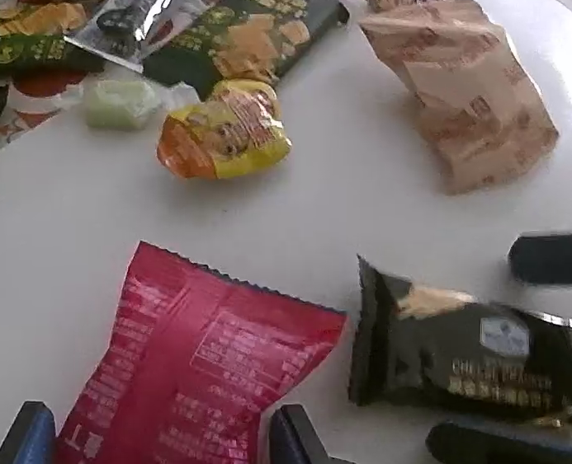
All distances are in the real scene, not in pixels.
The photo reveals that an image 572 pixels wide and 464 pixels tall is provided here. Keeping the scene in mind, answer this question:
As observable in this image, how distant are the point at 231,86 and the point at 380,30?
0.065 metres

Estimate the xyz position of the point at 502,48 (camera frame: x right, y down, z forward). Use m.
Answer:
(0.085, -0.070, 0.172)

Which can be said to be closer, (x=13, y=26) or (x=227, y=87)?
(x=227, y=87)

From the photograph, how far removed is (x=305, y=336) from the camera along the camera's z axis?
11.7 cm

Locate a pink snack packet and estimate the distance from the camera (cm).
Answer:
(193,379), 10.8 cm

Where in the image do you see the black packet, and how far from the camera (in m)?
(474, 354), 0.135 m

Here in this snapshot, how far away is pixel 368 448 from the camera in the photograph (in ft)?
0.410

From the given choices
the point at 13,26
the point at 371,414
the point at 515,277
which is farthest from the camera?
the point at 13,26

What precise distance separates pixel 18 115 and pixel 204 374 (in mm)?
129

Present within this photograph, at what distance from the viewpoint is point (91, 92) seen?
16.7 cm

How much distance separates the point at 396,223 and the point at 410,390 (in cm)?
5.7

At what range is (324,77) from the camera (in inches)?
7.86

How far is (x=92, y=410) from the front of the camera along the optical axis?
103 millimetres

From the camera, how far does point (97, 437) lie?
0.101 m

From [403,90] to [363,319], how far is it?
111mm

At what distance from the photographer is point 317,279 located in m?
0.150

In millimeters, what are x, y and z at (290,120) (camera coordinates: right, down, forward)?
(3, -41, 184)

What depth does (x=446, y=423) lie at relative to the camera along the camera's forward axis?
12.0cm

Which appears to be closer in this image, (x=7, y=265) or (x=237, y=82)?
(x=7, y=265)
